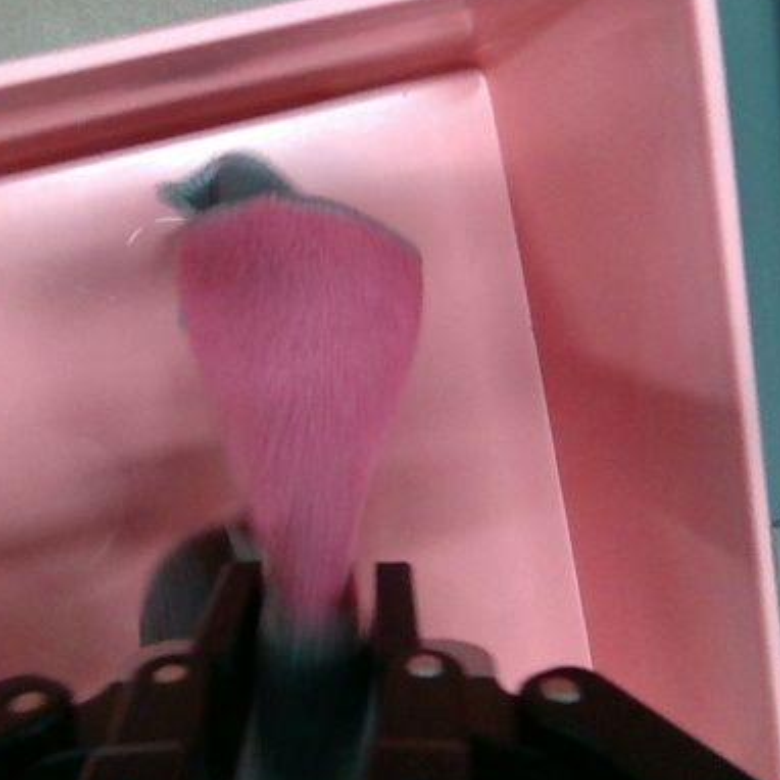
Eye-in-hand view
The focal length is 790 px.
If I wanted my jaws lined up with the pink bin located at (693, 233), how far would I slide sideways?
7.8 centimetres right
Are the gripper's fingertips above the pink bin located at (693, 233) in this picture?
no
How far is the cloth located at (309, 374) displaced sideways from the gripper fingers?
0.1 centimetres left
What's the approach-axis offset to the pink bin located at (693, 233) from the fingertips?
0.9 centimetres
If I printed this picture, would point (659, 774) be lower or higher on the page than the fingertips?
lower
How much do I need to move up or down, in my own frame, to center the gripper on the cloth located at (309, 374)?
5.0 centimetres up
